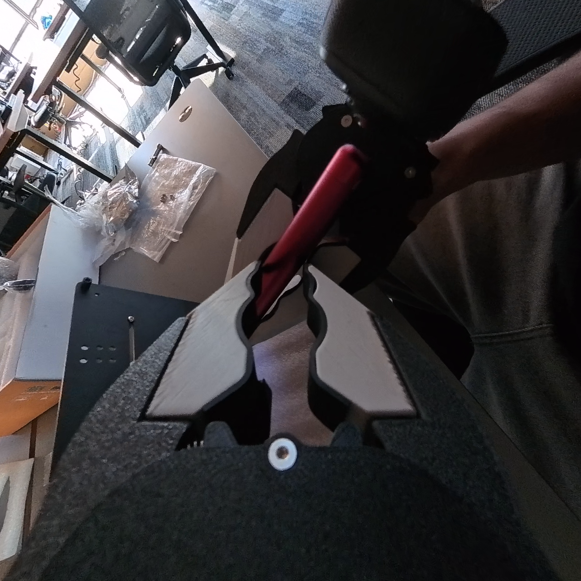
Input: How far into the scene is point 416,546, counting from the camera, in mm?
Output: It's roughly 41 mm from the lens.
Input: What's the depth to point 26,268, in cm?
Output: About 49.2 cm from the camera.
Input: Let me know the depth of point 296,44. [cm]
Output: 160.5 cm from the camera.
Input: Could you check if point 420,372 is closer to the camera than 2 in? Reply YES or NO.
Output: NO.
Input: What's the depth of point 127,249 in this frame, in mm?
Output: Its depth is about 443 mm.
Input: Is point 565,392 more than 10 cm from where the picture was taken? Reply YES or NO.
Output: YES.
